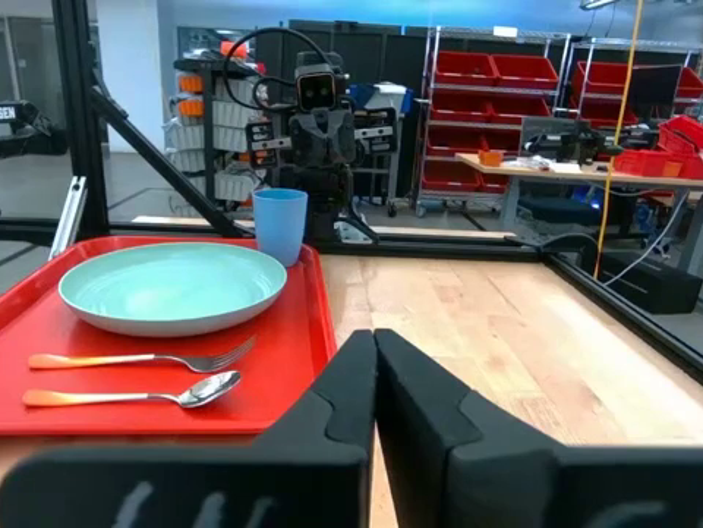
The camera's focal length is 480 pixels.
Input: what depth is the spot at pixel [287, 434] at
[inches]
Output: 2.4in.
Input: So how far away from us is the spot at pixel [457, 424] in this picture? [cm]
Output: 6.4cm.
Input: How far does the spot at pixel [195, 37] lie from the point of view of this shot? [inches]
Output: 171.9in.
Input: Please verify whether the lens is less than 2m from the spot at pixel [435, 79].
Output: No.
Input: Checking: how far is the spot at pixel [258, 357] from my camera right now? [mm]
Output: 439mm.
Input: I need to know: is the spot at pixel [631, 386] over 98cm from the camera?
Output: No.
